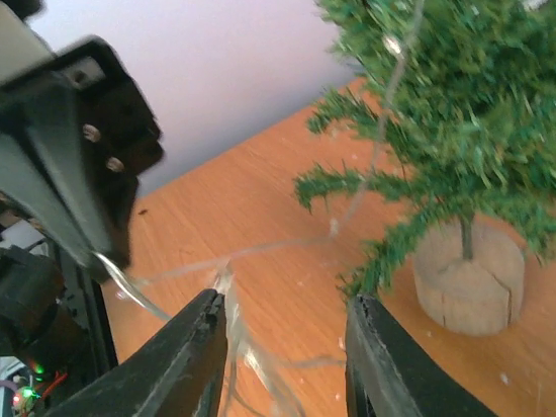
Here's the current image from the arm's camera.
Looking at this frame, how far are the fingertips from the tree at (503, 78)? ~20.0 cm
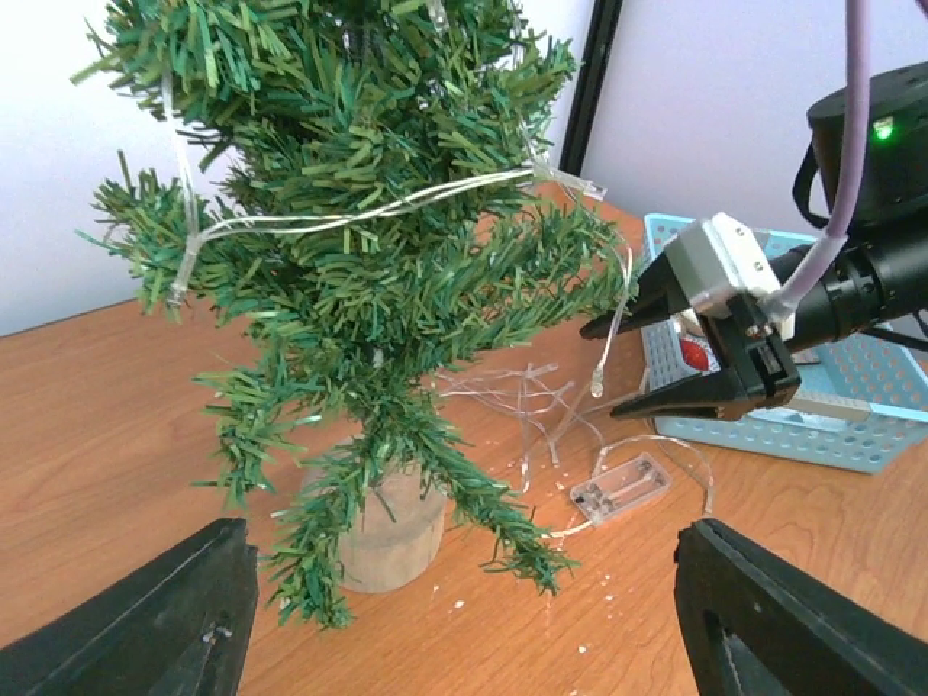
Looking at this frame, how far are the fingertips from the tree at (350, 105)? ~12.0 cm
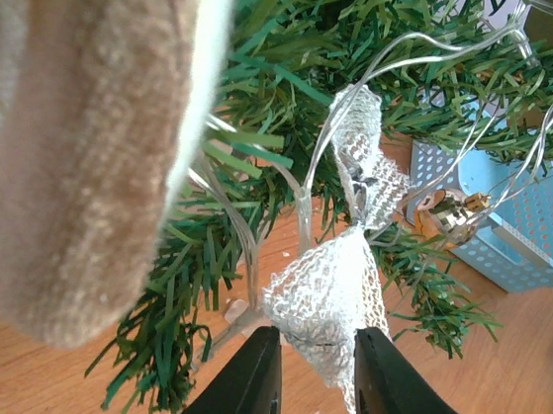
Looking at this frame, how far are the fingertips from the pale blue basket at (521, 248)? ~37.8 cm
